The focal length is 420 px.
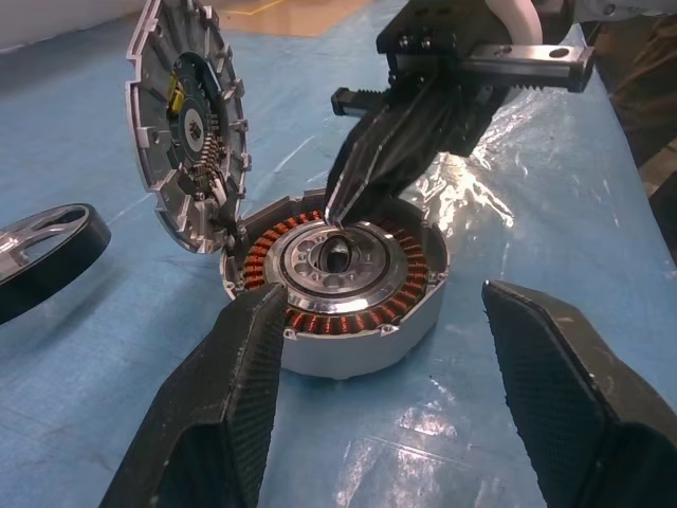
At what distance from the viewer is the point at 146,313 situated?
0.190 m

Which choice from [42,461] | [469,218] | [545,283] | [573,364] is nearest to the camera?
[573,364]

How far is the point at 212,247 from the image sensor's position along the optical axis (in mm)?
155

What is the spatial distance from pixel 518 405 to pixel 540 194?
8.01 inches

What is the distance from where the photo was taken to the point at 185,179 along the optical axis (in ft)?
0.467

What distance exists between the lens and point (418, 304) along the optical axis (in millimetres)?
147

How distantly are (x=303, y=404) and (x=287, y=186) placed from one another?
15.6 cm

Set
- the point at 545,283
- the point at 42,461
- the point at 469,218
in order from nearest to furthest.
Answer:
the point at 42,461 → the point at 545,283 → the point at 469,218

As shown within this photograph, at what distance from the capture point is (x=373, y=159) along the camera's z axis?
5.98 inches

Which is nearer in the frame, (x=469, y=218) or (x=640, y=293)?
(x=640, y=293)

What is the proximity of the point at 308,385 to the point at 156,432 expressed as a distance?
0.102m

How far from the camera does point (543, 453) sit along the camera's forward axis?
7.6cm

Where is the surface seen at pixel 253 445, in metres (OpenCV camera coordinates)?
(-0.015, 0.033, 0.072)

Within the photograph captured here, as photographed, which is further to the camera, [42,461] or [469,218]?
[469,218]

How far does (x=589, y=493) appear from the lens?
0.064 meters

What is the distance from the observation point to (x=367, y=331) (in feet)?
0.477

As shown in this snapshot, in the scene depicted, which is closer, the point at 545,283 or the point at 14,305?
the point at 14,305

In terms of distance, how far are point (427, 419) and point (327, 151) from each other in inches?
8.38

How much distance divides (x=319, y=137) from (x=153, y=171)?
0.728ft

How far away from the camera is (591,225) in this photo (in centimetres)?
22.9

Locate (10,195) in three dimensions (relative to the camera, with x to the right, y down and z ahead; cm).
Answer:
(-22.3, -4.3, 27.6)

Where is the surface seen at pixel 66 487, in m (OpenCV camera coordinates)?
(-0.089, 0.075, 0.133)

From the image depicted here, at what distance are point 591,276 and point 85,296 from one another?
245 millimetres
